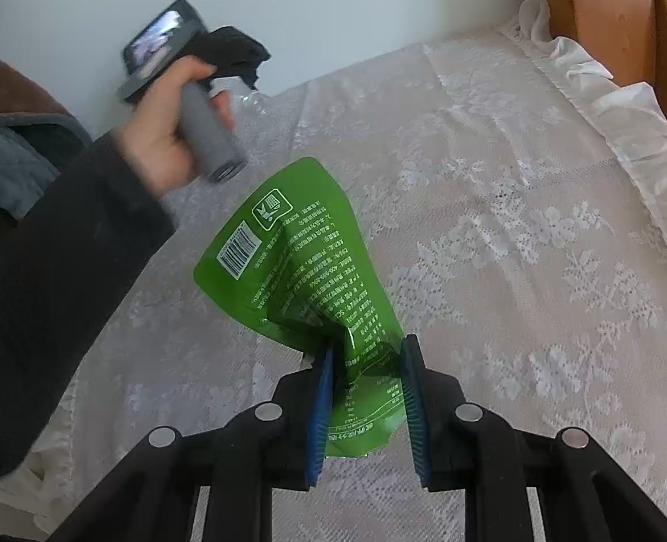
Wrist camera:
Query: Judging from the image, how far is the crumpled green pouch at (x=305, y=272) from the spot at (x=256, y=396) in millimeters?
Result: 151 mm
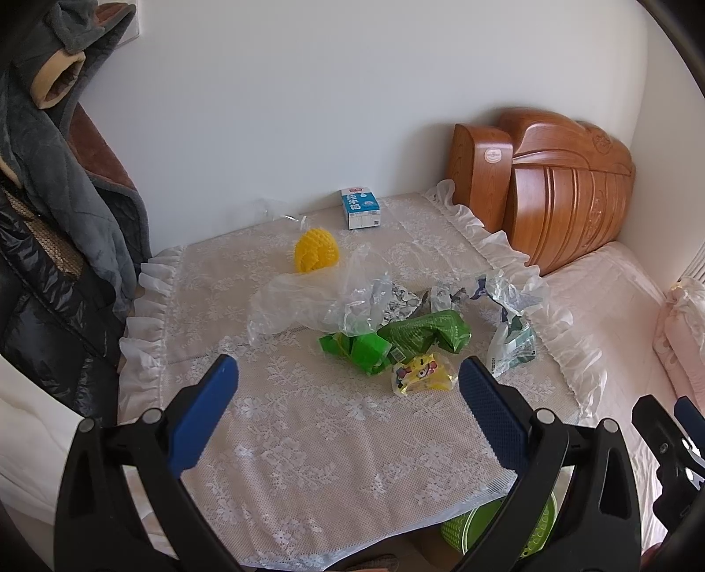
Query: Judging from the image, how far is the blue milk carton at (x=360, y=209) from the spot at (x=131, y=342) in millimeters?
Result: 478 mm
